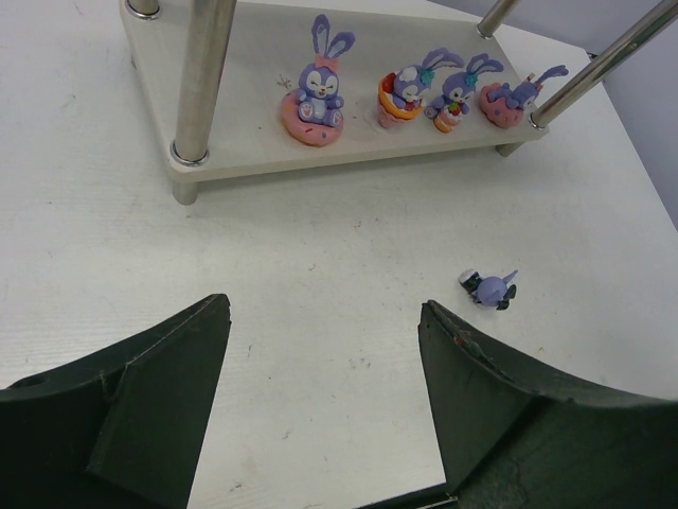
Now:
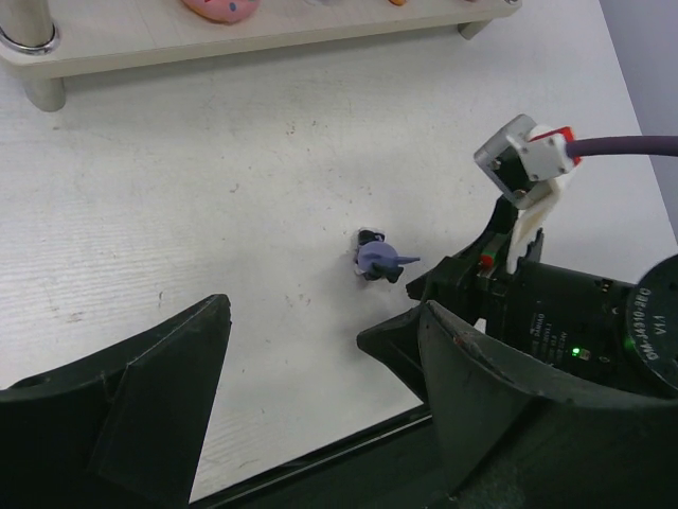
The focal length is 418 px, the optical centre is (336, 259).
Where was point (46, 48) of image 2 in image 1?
[199, 162]
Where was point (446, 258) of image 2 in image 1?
moved
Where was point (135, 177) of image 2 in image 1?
[238, 254]
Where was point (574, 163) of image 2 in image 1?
moved
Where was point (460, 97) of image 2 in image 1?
[500, 202]
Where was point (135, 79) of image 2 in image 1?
[245, 183]
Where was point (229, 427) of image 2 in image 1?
[296, 470]
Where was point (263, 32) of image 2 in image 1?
[343, 152]
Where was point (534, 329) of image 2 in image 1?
hidden
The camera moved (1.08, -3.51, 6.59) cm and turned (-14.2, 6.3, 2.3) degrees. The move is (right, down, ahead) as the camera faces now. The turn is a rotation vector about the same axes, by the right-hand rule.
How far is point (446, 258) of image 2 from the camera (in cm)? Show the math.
Match in image 1: it moved, so can't triangulate
Estimated depth ≈ 22.5 cm
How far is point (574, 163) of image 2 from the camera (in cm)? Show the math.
Match in image 1: it moved, so can't triangulate
Estimated depth ≈ 18.3 cm
